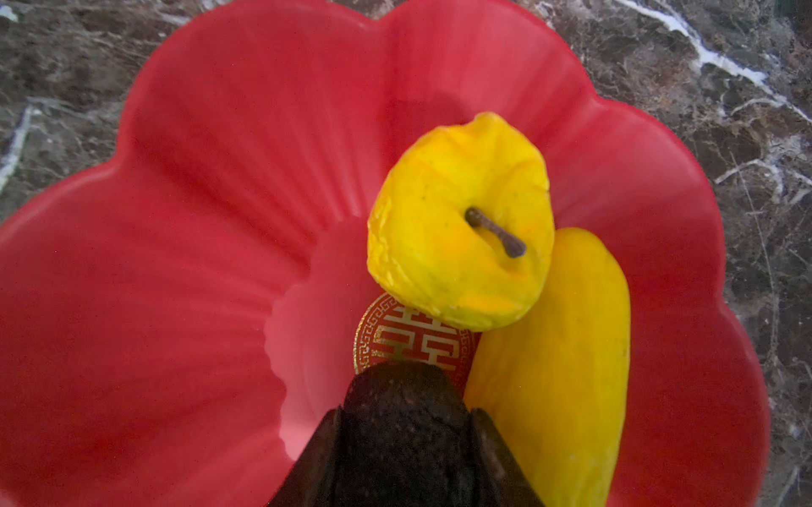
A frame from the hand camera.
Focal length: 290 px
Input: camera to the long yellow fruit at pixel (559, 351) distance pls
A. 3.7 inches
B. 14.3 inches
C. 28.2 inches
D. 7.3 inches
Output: A.
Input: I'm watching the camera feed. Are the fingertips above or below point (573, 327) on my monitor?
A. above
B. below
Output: B.
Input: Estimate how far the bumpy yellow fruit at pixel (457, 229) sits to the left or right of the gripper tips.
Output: 0.7 inches to the right
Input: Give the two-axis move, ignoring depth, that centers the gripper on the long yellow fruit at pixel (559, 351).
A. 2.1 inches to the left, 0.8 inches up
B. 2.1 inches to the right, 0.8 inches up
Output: B.
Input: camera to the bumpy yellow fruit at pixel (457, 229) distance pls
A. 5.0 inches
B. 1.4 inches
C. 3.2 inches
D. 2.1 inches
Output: C.
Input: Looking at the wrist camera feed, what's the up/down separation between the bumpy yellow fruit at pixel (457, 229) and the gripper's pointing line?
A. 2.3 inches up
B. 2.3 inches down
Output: A.
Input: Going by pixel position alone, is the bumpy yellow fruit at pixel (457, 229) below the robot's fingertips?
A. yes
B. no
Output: B.
